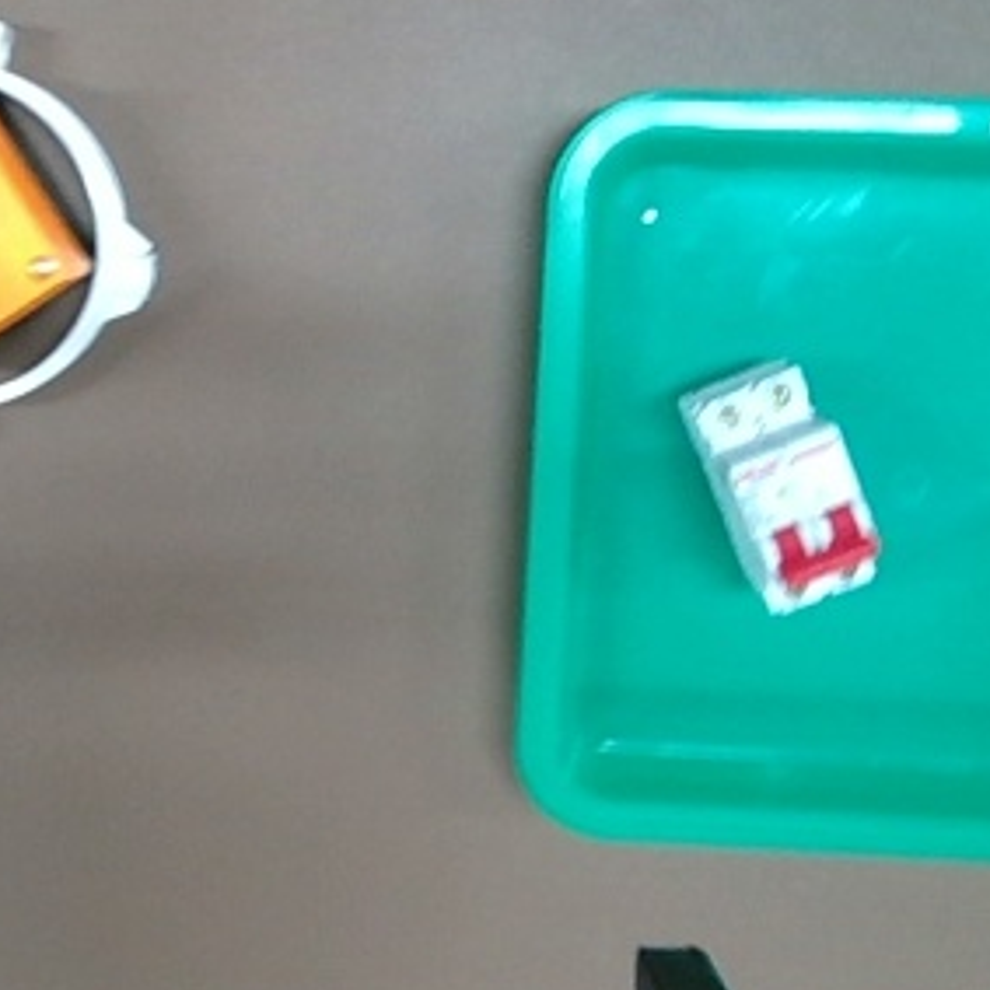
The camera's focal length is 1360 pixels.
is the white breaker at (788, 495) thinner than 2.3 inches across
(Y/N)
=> Y.
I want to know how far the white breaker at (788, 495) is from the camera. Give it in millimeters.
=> 422 millimeters.
